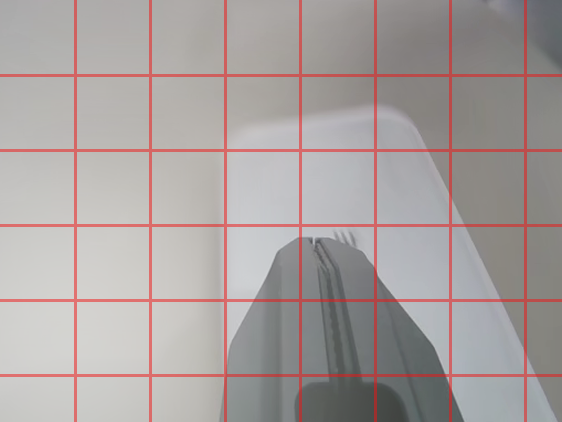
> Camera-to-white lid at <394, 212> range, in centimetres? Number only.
13.3
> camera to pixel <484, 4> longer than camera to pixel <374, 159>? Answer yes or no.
yes
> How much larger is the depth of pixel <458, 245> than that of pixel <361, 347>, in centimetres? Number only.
6.6
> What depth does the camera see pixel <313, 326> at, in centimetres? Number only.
6.3
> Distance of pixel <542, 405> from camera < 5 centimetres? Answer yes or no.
no
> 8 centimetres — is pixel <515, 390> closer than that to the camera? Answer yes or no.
no
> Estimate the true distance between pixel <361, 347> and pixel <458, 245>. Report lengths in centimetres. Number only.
7.9
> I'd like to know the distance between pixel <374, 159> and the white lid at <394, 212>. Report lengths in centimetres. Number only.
2.3
